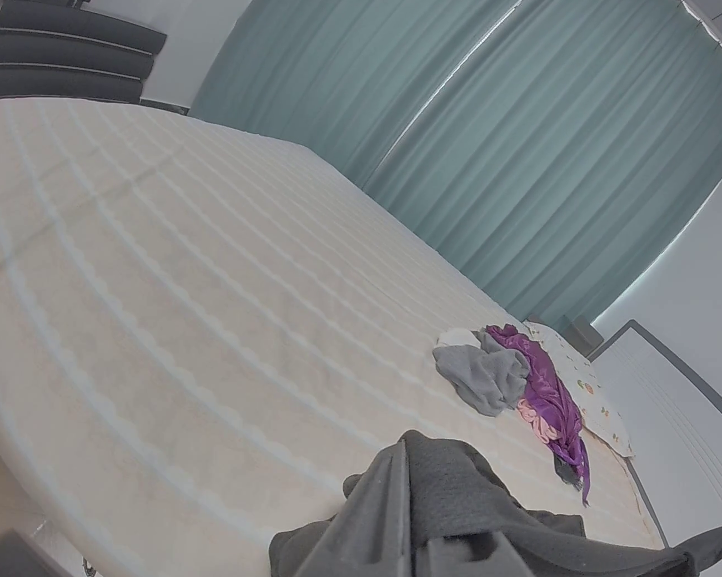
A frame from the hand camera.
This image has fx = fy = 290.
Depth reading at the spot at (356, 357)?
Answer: Approx. 43.1 cm.
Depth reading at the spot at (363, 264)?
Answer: Approx. 71.3 cm.
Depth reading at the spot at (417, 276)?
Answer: Approx. 90.5 cm.
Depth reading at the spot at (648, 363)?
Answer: Approx. 86.5 cm.
